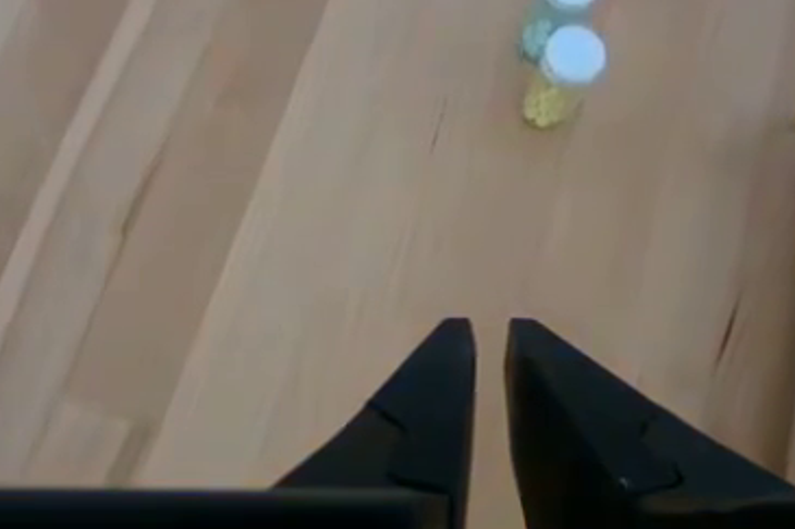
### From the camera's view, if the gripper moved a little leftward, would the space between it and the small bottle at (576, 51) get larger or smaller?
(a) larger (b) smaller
(a) larger

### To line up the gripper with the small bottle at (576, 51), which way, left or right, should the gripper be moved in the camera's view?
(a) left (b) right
(b) right

